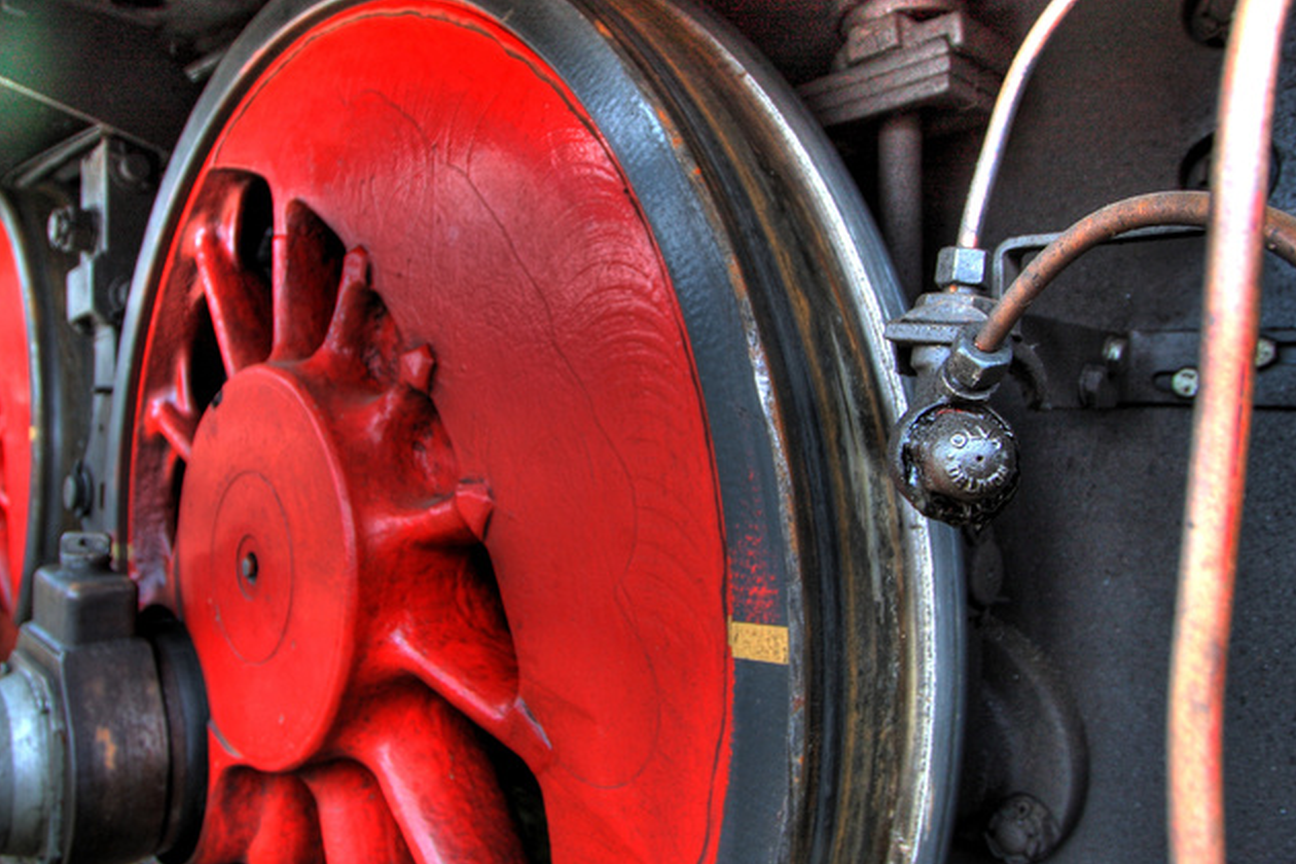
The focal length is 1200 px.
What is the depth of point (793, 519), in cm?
105.5
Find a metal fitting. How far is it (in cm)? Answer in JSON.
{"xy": [955, 461], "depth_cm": 88.7}
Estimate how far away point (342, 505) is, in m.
1.416
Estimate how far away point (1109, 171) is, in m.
1.249
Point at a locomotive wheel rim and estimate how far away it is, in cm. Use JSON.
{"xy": [482, 531], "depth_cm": 137.3}
